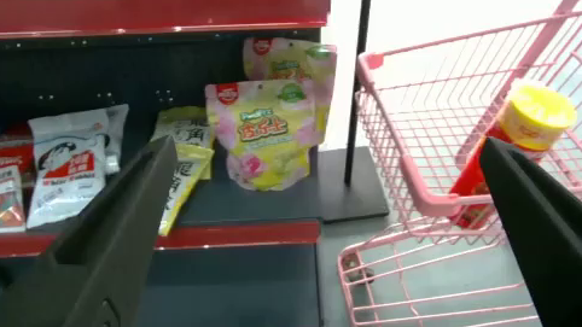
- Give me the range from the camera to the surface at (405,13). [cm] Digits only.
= 221.3
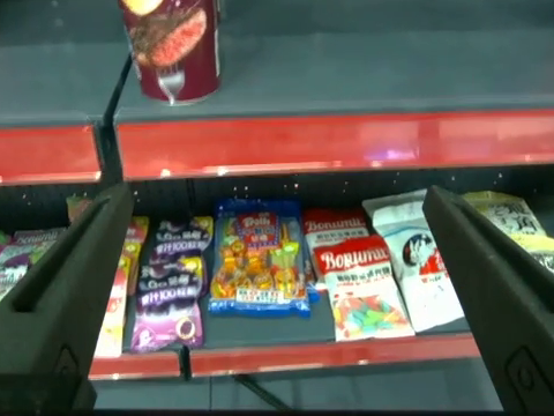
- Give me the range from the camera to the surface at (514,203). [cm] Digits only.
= 77.6
